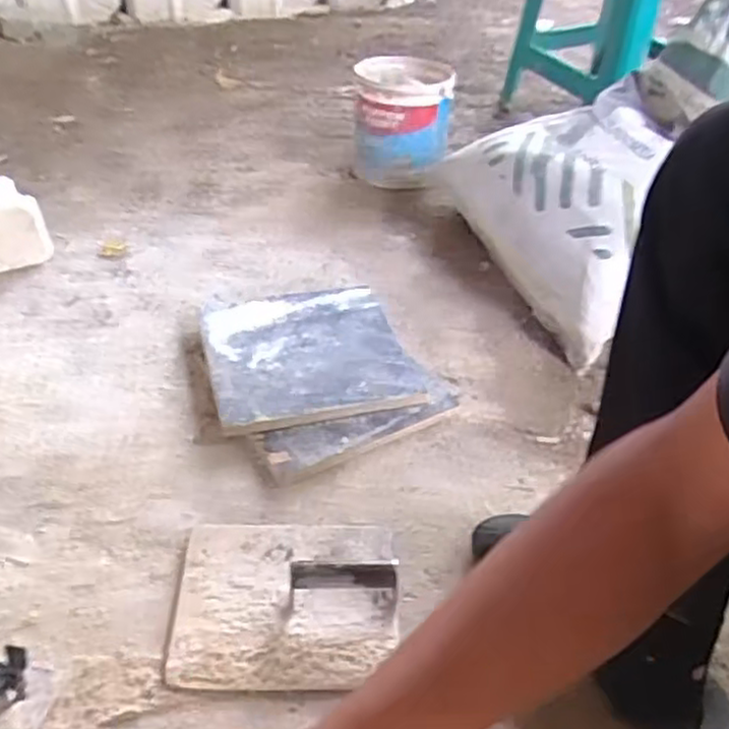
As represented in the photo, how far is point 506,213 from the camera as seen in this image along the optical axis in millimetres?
1081

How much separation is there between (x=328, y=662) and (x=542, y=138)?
30.41 inches

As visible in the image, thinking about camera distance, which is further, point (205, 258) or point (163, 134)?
point (163, 134)

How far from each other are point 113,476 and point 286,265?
1.472 feet

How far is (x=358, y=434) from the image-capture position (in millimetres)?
869

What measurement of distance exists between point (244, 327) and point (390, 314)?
207 mm

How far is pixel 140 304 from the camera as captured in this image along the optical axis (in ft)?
3.43

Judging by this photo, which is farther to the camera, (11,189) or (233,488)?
(11,189)

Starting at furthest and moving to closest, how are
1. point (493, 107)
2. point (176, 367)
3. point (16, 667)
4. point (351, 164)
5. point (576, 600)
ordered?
point (493, 107), point (351, 164), point (176, 367), point (16, 667), point (576, 600)

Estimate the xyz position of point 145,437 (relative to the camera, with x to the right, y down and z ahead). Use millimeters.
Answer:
(-249, 83, 857)

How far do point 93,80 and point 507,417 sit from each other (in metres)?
1.25

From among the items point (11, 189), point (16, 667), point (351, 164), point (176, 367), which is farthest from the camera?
point (351, 164)

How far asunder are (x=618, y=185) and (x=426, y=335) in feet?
1.08

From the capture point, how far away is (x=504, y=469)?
2.801ft

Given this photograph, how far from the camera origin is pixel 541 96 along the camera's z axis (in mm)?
1736

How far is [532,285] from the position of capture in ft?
3.39

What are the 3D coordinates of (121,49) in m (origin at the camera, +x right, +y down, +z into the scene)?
(-0.556, -0.722, 1.697)

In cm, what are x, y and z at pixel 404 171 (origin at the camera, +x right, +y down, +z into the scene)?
(7.1, -34.4, 131.3)

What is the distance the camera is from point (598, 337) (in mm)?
986

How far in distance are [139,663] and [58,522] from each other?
18.4cm

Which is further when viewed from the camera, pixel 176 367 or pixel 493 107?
pixel 493 107

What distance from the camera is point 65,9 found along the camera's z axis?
1.89 meters

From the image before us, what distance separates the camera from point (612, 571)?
1.190 ft
